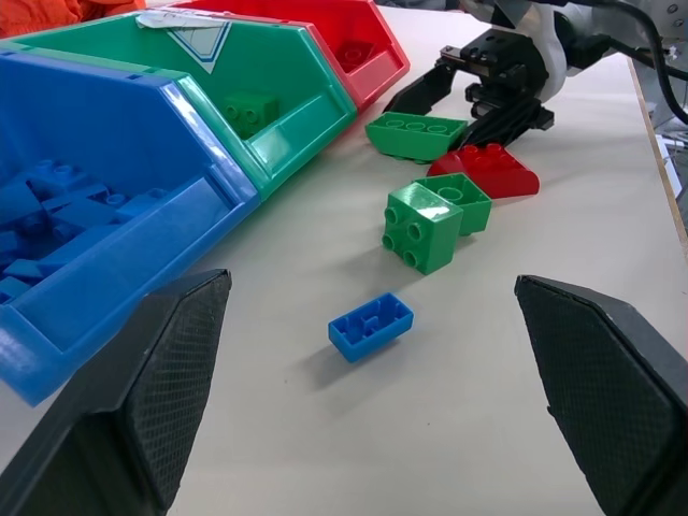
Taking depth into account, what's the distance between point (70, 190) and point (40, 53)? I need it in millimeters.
74
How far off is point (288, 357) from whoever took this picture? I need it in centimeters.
17.0
